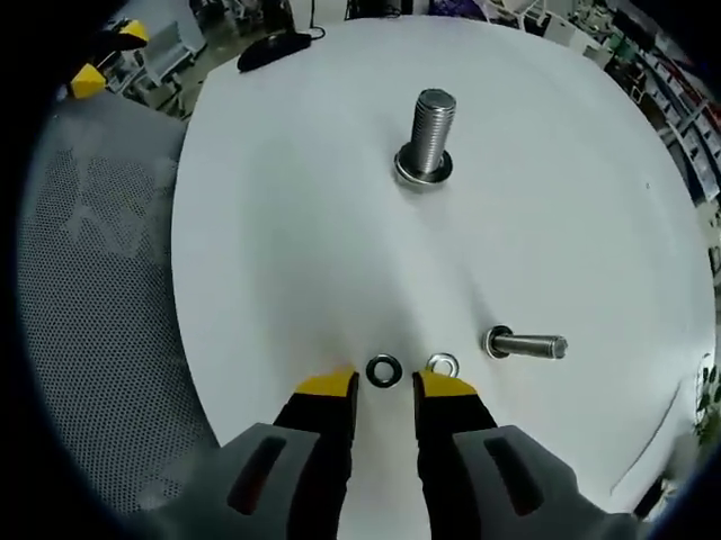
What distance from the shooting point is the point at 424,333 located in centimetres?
12.7

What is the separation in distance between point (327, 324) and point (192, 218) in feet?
0.478

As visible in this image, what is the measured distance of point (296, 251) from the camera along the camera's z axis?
0.140 metres

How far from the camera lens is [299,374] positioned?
123mm

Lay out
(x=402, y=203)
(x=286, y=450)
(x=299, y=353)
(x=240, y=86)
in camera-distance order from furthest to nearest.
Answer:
(x=240, y=86), (x=402, y=203), (x=299, y=353), (x=286, y=450)

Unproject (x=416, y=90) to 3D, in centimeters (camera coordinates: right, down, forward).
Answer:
(3.8, -16.9, 17.6)

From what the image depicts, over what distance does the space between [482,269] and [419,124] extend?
0.296 ft

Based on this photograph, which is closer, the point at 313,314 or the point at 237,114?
the point at 313,314

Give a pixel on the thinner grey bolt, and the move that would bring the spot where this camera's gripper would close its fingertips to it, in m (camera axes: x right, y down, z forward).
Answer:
(527, 345), offset (0.054, -0.022, -0.043)

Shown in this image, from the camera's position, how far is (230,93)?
194 mm

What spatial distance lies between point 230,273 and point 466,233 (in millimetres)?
156

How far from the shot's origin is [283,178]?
6.04 inches

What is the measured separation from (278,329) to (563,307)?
0.188 metres

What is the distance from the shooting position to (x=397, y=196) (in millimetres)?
147

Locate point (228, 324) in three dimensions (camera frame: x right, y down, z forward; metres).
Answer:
(-0.096, 0.036, 0.130)

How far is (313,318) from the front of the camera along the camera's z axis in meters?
0.130

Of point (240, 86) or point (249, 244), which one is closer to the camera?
point (249, 244)

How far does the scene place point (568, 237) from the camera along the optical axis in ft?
0.456

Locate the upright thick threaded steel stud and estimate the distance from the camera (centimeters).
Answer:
(429, 137), 10.7 centimeters
